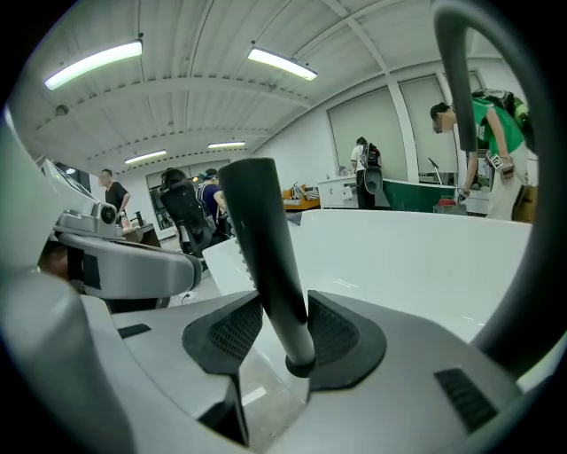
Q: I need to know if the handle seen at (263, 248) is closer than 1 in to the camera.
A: No.
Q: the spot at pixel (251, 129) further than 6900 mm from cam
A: No.
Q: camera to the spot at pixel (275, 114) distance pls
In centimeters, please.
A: Approx. 317.6 cm.
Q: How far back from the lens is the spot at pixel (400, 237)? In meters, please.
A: Approx. 0.482 m.
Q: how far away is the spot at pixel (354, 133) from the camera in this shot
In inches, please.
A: Approx. 98.2 in.
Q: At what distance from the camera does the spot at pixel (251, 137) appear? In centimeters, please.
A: Approx. 428.5 cm.
